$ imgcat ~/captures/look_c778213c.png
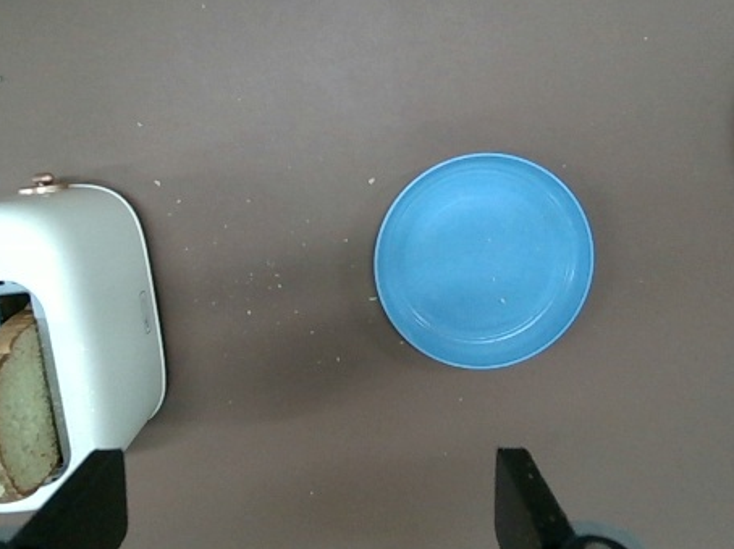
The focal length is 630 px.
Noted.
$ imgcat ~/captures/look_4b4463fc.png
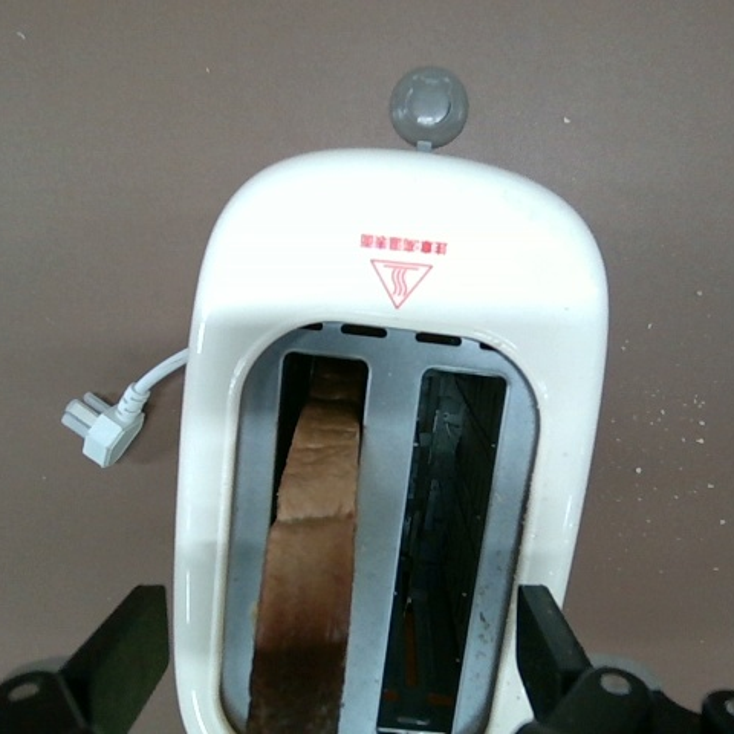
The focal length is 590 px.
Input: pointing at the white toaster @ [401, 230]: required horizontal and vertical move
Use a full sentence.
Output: The end effector points straight at the white toaster @ [401, 230] after shifting 16 millimeters to the right and 101 millimeters up.
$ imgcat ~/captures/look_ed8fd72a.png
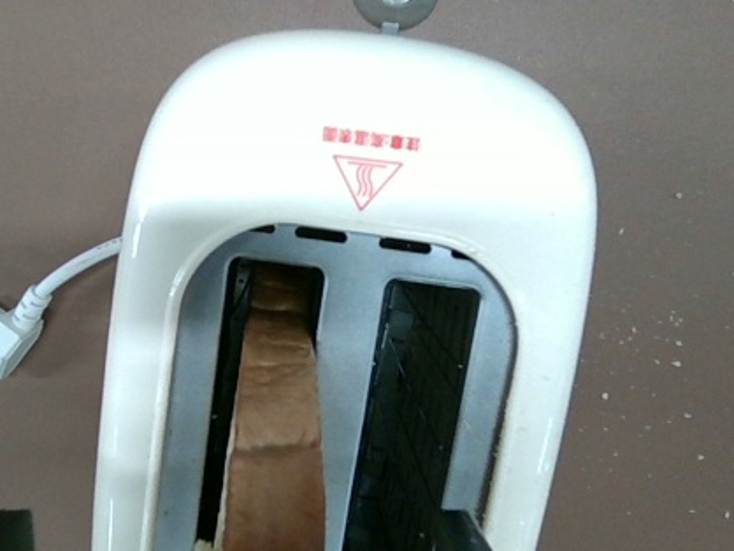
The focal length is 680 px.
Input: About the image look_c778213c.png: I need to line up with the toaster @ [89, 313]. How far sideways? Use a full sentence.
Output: The left/right gap between the gripper fingers and the toaster @ [89, 313] measures 177 millimeters to the left.
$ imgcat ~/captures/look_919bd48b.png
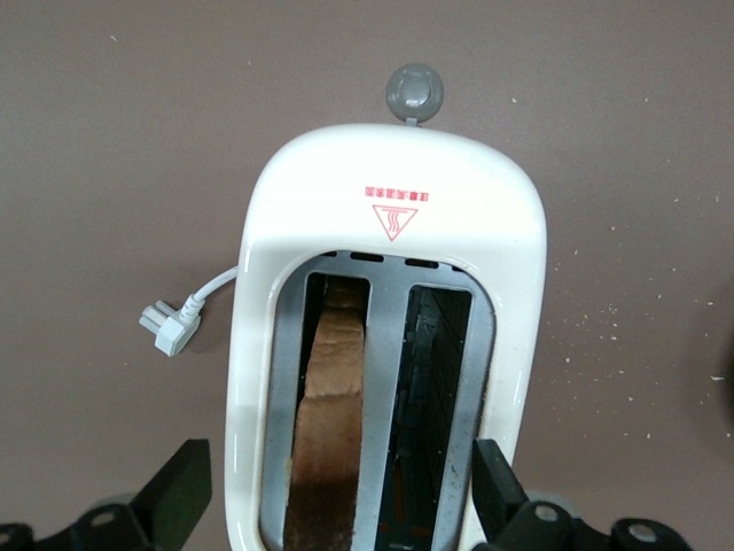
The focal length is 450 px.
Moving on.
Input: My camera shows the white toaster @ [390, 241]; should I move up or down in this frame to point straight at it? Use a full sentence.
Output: In the camera picture, the vertical way to aim at the white toaster @ [390, 241] is up.
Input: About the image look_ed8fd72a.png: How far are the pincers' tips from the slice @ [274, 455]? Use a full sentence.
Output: The Euclidean distance from the gripper fingertips to the slice @ [274, 455] is 38 millimeters.
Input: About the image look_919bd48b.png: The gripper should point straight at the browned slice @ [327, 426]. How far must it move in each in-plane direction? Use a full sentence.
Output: Lining the jaws up with the browned slice @ [327, 426] requires a translation of 2 millimeters to the left and 22 millimeters up.
